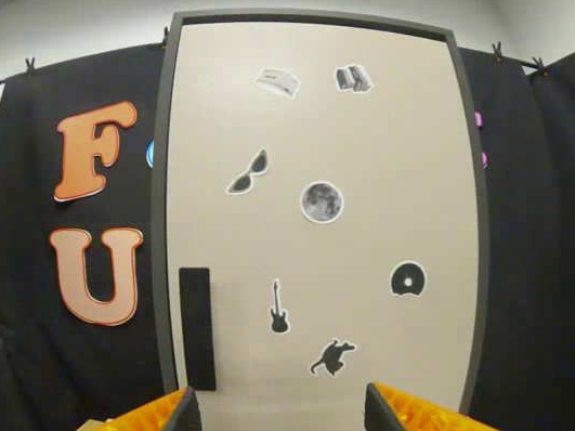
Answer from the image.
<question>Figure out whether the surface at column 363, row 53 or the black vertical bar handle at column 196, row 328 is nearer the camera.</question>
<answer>black vertical bar handle at column 196, row 328</answer>
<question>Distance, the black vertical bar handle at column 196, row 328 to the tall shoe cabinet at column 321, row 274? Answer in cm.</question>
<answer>14.0</answer>
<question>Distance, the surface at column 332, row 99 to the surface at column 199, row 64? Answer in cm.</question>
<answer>15.8</answer>
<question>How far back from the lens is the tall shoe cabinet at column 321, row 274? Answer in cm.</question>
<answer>35.6</answer>
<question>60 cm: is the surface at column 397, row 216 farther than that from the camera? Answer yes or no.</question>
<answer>No</answer>
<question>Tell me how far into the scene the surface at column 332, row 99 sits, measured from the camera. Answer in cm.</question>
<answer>37.3</answer>
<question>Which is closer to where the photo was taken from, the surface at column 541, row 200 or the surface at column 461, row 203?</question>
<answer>surface at column 461, row 203</answer>
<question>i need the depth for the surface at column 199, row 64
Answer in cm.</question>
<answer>36.7</answer>
